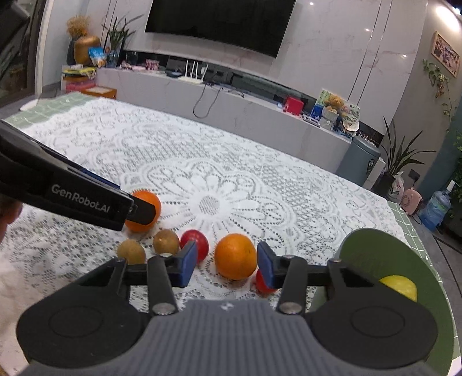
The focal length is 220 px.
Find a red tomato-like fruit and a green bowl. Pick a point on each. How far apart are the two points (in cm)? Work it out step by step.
Red tomato-like fruit: pixel (202, 243), depth ≈ 20.3 cm
Green bowl: pixel (372, 251), depth ≈ 20.1 cm
Offset in the image plane ≈ 19.0 cm
Depth offset = 20.3 - 20.1 = 0.2 cm
Distance = √(offset in the image plane² + depth offset²) = √(19.0² + 0.2²) = 19.0 cm
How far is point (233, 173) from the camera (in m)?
0.37
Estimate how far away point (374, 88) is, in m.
1.41
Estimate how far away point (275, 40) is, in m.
1.36
